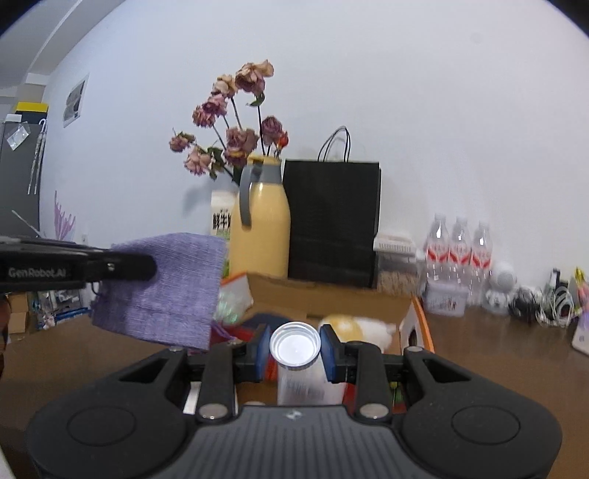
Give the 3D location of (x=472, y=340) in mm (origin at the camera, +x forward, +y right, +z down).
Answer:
(424, 334, 140)

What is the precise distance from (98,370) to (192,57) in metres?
1.145

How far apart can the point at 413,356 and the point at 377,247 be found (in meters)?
0.511

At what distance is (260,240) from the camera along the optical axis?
572 mm

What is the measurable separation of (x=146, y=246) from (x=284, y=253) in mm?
415

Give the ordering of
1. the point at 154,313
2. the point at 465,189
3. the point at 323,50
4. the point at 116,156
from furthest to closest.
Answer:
the point at 116,156
the point at 323,50
the point at 465,189
the point at 154,313

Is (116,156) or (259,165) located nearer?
(259,165)

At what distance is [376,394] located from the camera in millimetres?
64

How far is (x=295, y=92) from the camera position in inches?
28.46

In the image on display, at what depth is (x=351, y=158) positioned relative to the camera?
27.91 inches

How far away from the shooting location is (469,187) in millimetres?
601

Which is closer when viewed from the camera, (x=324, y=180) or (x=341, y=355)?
(x=341, y=355)

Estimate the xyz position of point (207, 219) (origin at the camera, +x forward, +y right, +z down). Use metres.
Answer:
(0.920, -0.308, -0.163)

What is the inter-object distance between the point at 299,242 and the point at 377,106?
1.467ft

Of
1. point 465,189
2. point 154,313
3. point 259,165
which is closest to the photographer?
point 154,313

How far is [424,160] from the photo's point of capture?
63.4 centimetres

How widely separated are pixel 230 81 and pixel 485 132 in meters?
0.694

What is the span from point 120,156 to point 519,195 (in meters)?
1.582

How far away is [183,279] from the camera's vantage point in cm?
22.6

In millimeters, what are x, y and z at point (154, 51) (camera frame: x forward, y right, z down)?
(880, -678, -1038)

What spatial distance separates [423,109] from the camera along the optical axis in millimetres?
601

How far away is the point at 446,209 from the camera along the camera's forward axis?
0.637m

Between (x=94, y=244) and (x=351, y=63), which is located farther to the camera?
(x=94, y=244)
